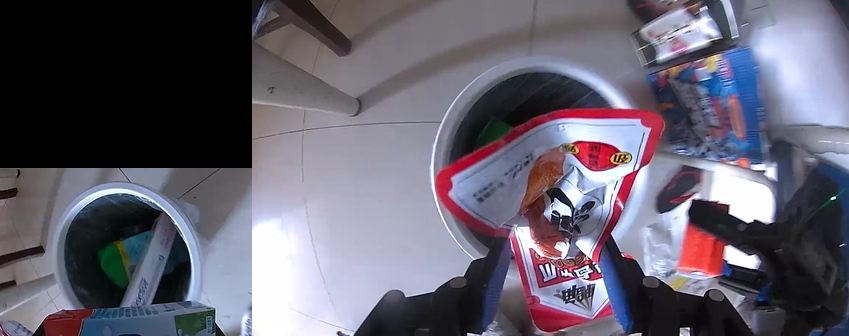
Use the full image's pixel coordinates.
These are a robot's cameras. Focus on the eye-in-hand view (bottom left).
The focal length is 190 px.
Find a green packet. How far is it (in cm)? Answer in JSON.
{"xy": [112, 261], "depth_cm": 36.6}
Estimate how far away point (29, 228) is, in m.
0.76
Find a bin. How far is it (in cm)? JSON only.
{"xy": [62, 230], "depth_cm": 29.9}
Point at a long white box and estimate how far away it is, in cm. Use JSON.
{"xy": [151, 261], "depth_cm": 28.0}
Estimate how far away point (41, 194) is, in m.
0.68
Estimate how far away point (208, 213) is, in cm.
43.0
